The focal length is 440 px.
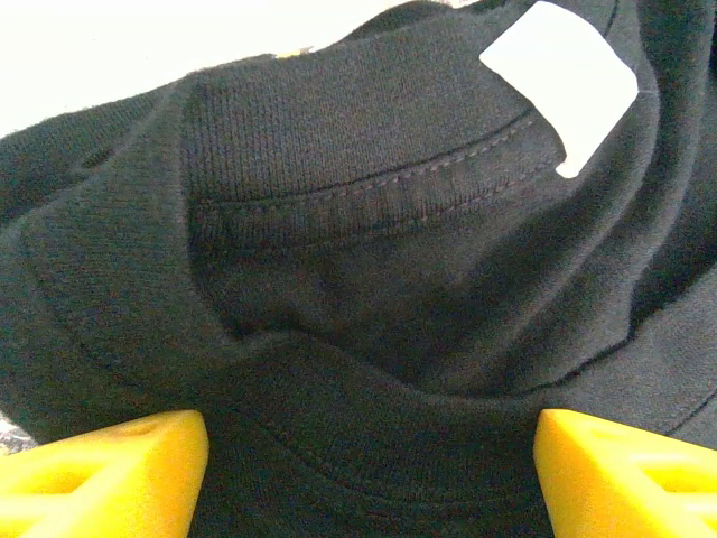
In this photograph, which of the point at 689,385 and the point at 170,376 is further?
the point at 689,385

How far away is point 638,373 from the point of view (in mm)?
102

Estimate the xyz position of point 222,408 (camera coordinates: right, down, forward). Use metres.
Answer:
(-0.029, 0.028, 0.088)

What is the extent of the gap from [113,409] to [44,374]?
0.044 feet

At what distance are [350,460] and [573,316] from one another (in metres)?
0.057

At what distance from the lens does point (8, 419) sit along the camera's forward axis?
0.269 feet

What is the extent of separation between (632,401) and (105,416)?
11.3 centimetres

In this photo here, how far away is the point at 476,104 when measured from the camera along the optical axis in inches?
3.11

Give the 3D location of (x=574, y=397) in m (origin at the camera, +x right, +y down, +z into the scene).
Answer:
(0.046, 0.028, 0.096)

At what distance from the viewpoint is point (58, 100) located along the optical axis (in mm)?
92

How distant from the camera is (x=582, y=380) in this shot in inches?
3.84

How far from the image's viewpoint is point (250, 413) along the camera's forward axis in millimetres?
89

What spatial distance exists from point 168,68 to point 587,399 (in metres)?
0.121

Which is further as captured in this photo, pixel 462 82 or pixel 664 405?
pixel 664 405

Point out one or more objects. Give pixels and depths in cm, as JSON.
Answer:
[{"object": "white label", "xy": [560, 79], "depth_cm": 8.0}]

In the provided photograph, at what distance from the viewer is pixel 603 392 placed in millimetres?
99

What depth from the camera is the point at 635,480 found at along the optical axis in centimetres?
6.3
